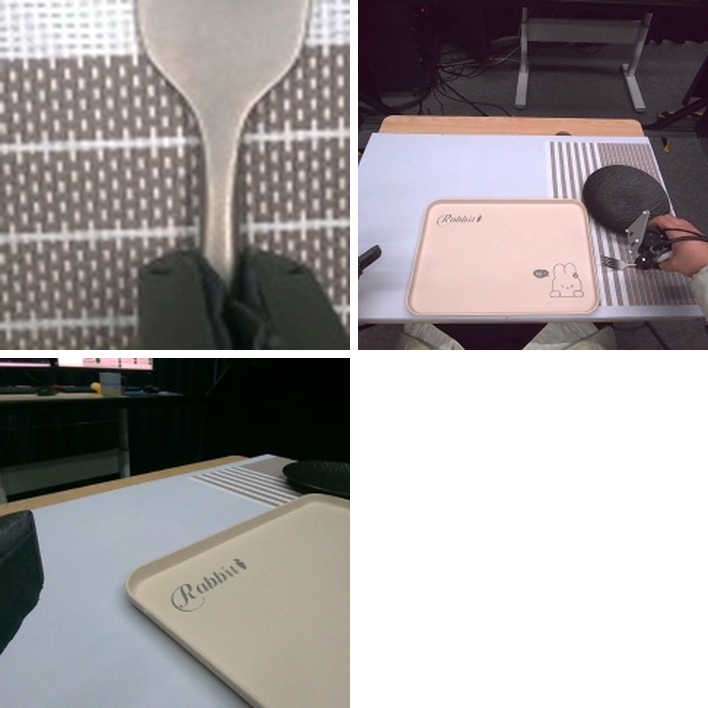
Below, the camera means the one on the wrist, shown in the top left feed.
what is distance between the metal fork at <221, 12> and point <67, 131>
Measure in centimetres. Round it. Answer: 3
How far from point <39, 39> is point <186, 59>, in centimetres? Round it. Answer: 2
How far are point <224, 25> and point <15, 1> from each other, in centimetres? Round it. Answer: 3
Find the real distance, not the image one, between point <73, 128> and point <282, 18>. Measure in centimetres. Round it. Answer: 3
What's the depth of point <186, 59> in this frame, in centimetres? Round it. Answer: 10
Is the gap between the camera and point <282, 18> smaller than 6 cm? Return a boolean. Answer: false
